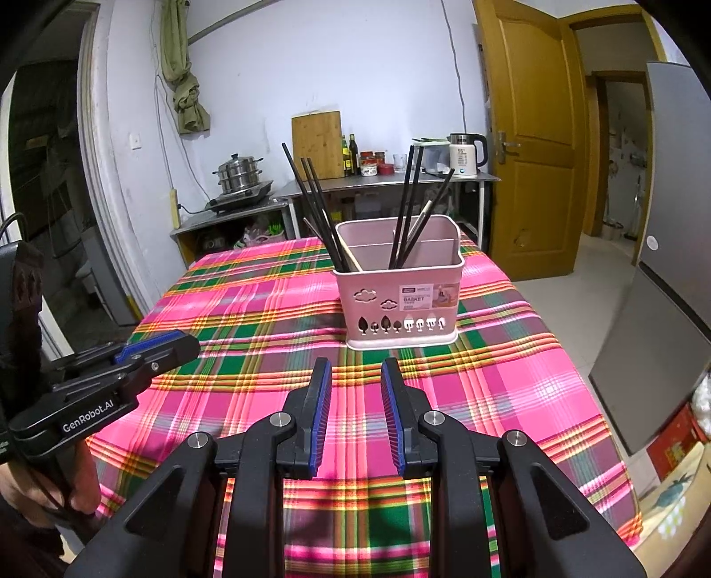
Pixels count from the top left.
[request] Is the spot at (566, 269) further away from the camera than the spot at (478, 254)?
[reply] Yes
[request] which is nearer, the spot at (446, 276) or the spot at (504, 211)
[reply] The spot at (446, 276)
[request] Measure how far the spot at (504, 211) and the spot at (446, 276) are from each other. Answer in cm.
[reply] Approx. 143.8 cm
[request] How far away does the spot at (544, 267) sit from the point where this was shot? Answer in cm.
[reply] Approx. 160.0 cm
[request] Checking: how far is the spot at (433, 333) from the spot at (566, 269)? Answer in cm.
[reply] Approx. 201.5 cm
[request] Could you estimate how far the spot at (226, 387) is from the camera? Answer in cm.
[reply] Approx. 31.4 cm
